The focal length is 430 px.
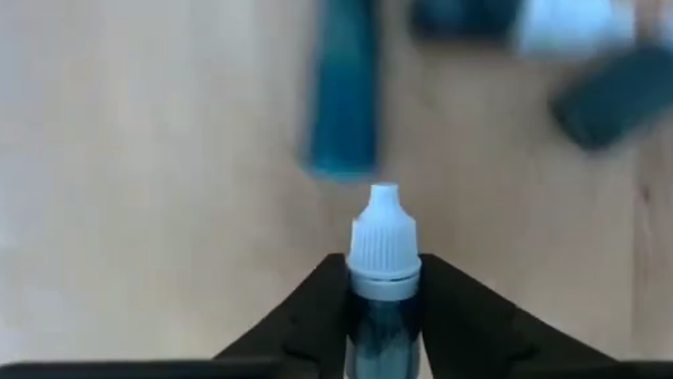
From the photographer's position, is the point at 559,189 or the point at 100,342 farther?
the point at 100,342

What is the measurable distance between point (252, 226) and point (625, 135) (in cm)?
9.2

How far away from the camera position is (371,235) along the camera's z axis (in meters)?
0.089

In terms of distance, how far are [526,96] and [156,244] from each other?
0.108 m

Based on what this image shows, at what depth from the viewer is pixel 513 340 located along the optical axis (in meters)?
0.063

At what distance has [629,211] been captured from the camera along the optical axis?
106 millimetres

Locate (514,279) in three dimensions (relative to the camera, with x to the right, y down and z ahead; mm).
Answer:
(48, 24, 112)

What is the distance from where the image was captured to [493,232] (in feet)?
0.363

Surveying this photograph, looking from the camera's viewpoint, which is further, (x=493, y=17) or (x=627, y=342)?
(x=627, y=342)

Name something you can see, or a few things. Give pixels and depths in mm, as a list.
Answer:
- white cap (385,238): 88 mm

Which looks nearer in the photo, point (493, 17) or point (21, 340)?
point (493, 17)

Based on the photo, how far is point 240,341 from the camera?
0.210 feet

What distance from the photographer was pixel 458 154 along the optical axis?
0.355 feet

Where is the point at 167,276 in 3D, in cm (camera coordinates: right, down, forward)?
(-5.0, 2.5, 12.5)

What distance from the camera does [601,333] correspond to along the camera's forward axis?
0.367 ft

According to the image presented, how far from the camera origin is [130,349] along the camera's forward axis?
5.14 inches

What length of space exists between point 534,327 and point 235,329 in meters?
0.087

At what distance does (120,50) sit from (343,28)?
0.061 m
